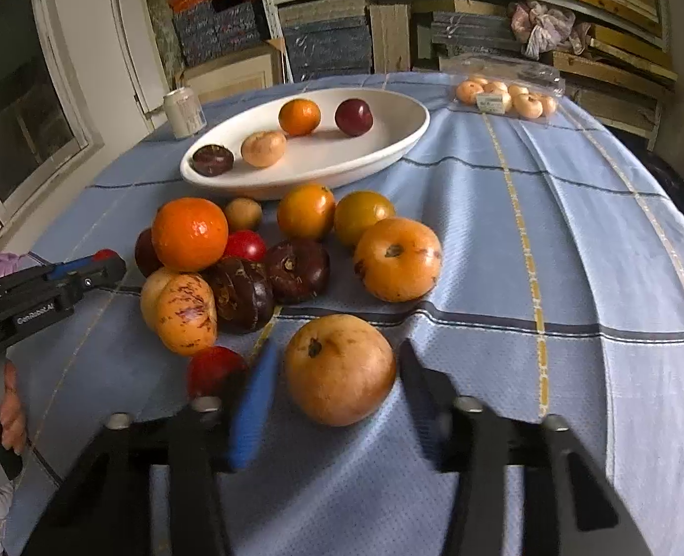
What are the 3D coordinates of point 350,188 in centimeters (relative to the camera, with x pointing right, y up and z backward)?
(0.7, 7.1, -23.4)

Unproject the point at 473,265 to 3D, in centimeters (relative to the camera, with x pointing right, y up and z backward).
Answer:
(7.8, 0.7, -16.9)

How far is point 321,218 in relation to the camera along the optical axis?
0.585 ft

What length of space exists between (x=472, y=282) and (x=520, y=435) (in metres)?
0.106

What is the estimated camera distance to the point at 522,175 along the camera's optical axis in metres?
0.224

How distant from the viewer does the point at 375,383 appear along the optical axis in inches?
4.00

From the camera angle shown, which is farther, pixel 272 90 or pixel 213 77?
pixel 213 77

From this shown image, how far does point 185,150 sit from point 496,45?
1.221 meters

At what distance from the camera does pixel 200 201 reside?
6.02 inches

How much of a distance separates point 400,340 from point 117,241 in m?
0.292

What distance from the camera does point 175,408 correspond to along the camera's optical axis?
0.436 ft

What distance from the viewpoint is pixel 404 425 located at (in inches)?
4.61

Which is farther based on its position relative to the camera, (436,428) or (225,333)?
(225,333)

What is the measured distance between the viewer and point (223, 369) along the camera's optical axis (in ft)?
0.394

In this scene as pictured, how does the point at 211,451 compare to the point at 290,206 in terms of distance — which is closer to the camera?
the point at 211,451

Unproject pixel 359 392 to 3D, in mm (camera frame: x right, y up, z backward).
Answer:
(6, -39, -100)

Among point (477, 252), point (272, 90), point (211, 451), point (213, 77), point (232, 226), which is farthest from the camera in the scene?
point (213, 77)

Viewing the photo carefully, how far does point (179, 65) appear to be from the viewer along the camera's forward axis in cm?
119.7

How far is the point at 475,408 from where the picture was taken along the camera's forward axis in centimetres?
7.4

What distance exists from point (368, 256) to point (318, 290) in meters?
0.035

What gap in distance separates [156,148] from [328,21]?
1.049 m

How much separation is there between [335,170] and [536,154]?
0.218 metres

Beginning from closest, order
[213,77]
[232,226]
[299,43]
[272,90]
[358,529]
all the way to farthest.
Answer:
[358,529] → [232,226] → [272,90] → [299,43] → [213,77]
